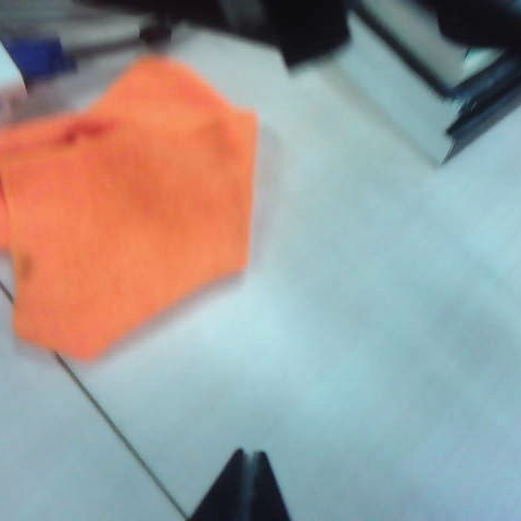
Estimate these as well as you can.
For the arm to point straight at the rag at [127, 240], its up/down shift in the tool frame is 53 mm down.
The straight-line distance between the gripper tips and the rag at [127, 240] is 228 mm.
